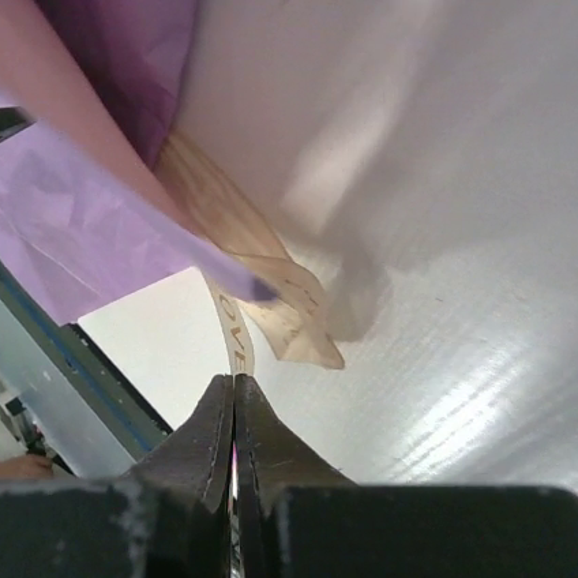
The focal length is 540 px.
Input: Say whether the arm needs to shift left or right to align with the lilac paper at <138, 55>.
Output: The answer is left.
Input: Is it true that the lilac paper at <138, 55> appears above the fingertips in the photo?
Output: Yes.
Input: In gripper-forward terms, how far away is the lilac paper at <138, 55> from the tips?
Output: Still 9.6 cm.
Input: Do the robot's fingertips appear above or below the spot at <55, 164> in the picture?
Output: The robot's fingertips appear below the spot at <55, 164> in the picture.
